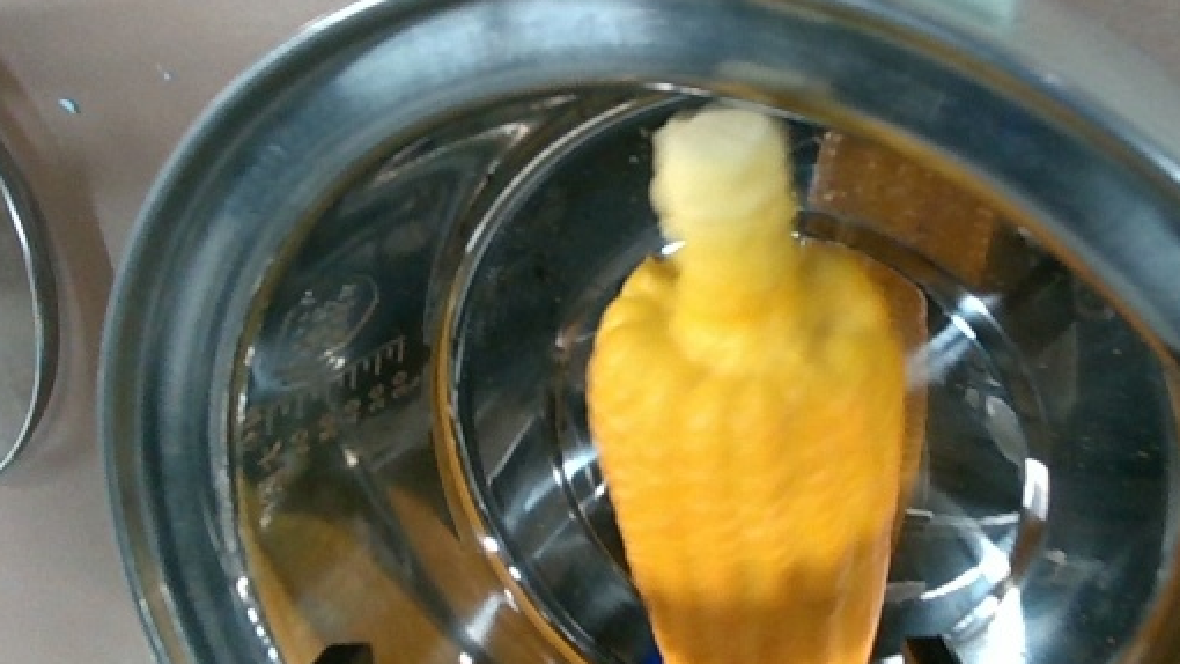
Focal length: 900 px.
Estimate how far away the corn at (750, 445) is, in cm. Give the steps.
Real size ≈ 6.0 cm
Edges: (595, 437), (900, 453)
Size in the image = √((900 − 595)² + (453 − 437)²) = 305 px
Distance = focal length × real size ÷ size in the image = 900 × 6.0 ÷ 305 = 17.7 cm
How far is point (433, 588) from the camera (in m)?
0.244
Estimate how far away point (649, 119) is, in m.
0.207
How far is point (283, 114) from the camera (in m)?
0.138
